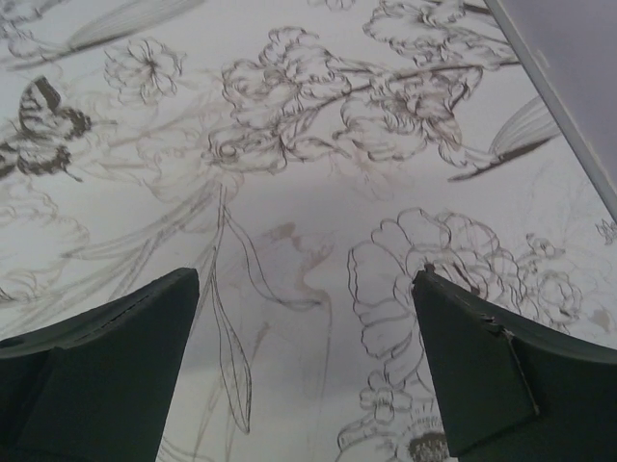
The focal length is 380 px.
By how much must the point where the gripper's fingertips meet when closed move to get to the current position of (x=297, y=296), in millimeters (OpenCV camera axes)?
(-2, 17, 57)

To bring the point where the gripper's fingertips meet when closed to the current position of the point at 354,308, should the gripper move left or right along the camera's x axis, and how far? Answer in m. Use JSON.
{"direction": "right", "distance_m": 0.029}

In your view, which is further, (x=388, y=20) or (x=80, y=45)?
(x=388, y=20)

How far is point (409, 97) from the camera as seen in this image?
0.914 feet

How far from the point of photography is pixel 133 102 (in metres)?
0.248

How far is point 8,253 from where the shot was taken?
0.646ft

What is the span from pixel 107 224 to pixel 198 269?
0.191 ft

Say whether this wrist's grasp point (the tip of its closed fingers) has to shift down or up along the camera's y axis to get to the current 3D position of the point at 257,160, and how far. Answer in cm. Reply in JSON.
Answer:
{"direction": "up", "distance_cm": 6.4}

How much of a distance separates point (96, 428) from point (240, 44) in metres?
0.275

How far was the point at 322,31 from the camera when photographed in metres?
0.298

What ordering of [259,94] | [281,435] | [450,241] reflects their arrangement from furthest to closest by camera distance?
[259,94] → [450,241] → [281,435]

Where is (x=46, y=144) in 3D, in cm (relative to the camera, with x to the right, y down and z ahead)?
(-16.1, -5.4, 22.7)

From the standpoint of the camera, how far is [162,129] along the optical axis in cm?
24.2

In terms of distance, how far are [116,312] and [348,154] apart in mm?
188

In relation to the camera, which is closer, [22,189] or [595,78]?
[22,189]

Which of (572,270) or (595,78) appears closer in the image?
(572,270)

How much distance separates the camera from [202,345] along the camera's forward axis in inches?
7.44

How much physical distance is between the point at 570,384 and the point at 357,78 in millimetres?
258

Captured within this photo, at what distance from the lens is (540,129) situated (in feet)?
0.921

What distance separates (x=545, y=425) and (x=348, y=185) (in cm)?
18.3

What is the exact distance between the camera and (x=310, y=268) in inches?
8.39

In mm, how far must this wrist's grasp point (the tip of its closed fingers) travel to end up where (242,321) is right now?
63

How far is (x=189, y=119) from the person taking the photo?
0.247m

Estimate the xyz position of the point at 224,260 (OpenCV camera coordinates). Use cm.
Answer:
(-4.8, 1.5, 20.9)

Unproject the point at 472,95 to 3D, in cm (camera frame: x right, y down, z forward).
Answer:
(12.3, -10.5, 28.7)

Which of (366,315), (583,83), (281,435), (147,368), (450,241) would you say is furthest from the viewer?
(583,83)
